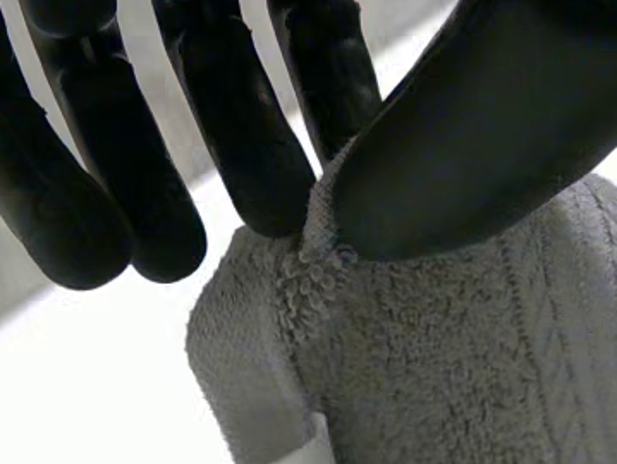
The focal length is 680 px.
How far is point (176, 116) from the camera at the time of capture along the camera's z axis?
708 millimetres

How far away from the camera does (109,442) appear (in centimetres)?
39.2

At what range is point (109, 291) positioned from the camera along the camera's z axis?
590 millimetres

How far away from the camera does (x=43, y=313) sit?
61.4cm

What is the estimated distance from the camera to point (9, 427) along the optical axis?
18.29 inches

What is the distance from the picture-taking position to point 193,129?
719 mm

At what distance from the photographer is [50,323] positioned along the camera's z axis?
23.06 inches

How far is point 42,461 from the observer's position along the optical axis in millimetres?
406
